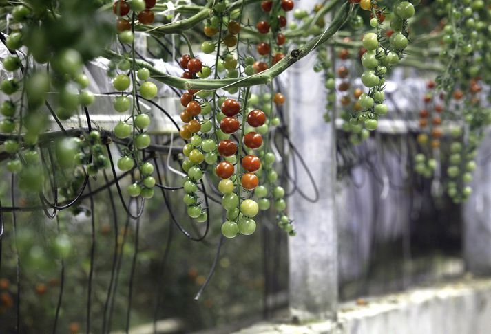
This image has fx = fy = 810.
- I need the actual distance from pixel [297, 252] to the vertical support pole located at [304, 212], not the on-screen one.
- They're about 0.11 m apart.
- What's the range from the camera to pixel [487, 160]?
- It's 2.79 m away.
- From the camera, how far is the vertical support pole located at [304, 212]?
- Close to 2.10 m.
